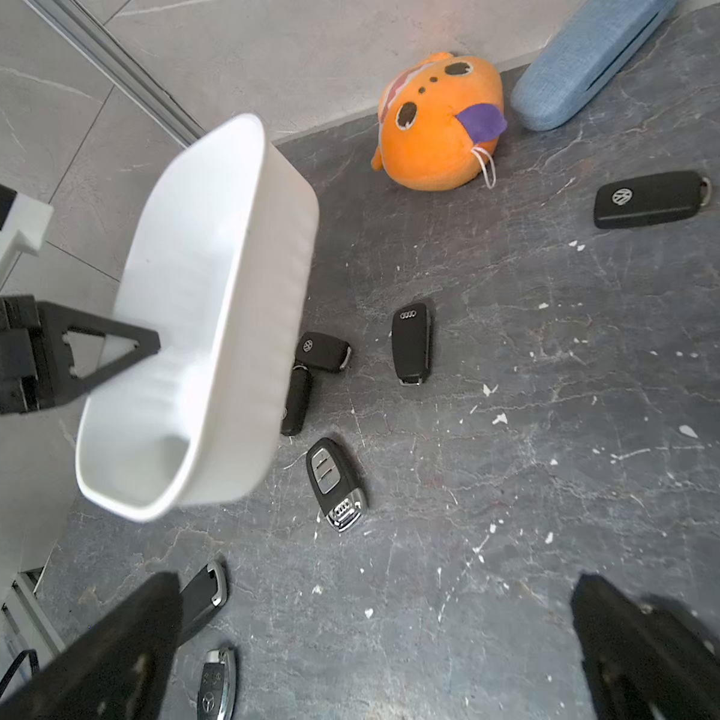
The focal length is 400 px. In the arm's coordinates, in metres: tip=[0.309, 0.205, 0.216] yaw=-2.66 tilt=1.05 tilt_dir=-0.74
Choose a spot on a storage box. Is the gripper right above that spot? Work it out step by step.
Storage box: at (264, 298)
Spot straight below the gripper: (550, 593)
Gap right in the image: about -0.107 m
Gap up in the image: about 0.142 m
Image right, in the arm's axes = (cos(yaw), sin(yaw)) = (cos(-2.66), sin(-2.66)) = (-0.886, -0.463)
Image up, in the arm's axes = (-sin(yaw), cos(yaw)) = (0.463, -0.886)
Move = gap right * image right + gap up * image up = -0.107 * (-0.886, -0.463) + 0.142 * (0.463, -0.886) = (0.161, -0.076) m
New position = tip + move = (0.309, 0.205) + (0.161, -0.076) = (0.470, 0.129) m
Distance to move = sqrt(0.161^2 + (-0.076)^2) = 0.178 m
Lined up (within 0.02 m)? 0.178 >= 0.02, so no
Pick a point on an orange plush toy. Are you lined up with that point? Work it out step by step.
Orange plush toy: at (441, 118)
Spot straight below the gripper: (550, 593)
Gap right in the image: about -0.012 m
Gap up in the image: about 0.319 m
Image right, in the arm's axes = (cos(yaw), sin(yaw)) = (cos(-2.66), sin(-2.66)) = (-0.886, -0.463)
Image up, in the arm's axes = (-sin(yaw), cos(yaw)) = (0.463, -0.886)
Move = gap right * image right + gap up * image up = -0.012 * (-0.886, -0.463) + 0.319 * (0.463, -0.886) = (0.158, -0.277) m
New position = tip + move = (0.309, 0.205) + (0.158, -0.277) = (0.467, -0.072) m
Distance to move = sqrt(0.158^2 + (-0.277)^2) = 0.319 m
Lined up (within 0.02 m)? 0.319 >= 0.02, so no
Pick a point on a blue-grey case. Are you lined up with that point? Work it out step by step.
Blue-grey case: at (587, 61)
Spot straight below the gripper: (550, 593)
Gap right in the image: about 0.102 m
Gap up in the image: about 0.365 m
Image right, in the arm's axes = (cos(yaw), sin(yaw)) = (cos(-2.66), sin(-2.66)) = (-0.886, -0.463)
Image up, in the arm's axes = (-sin(yaw), cos(yaw)) = (0.463, -0.886)
Move = gap right * image right + gap up * image up = 0.102 * (-0.886, -0.463) + 0.365 * (0.463, -0.886) = (0.079, -0.371) m
New position = tip + move = (0.309, 0.205) + (0.079, -0.371) = (0.388, -0.166) m
Distance to move = sqrt(0.079^2 + (-0.371)^2) = 0.379 m
Lined up (within 0.02 m)? 0.379 >= 0.02, so no
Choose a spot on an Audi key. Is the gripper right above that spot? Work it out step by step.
Audi key: at (337, 484)
Spot straight below the gripper: (550, 593)
Gap right in the image: about -0.156 m
Gap up in the image: about 0.073 m
Image right, in the arm's axes = (cos(yaw), sin(yaw)) = (cos(-2.66), sin(-2.66)) = (-0.886, -0.463)
Image up, in the arm's axes = (-sin(yaw), cos(yaw)) = (0.463, -0.886)
Move = gap right * image right + gap up * image up = -0.156 * (-0.886, -0.463) + 0.073 * (0.463, -0.886) = (0.172, 0.008) m
New position = tip + move = (0.309, 0.205) + (0.172, 0.008) = (0.481, 0.213) m
Distance to move = sqrt(0.172^2 + 0.008^2) = 0.172 m
Lined up (within 0.02 m)? 0.172 >= 0.02, so no
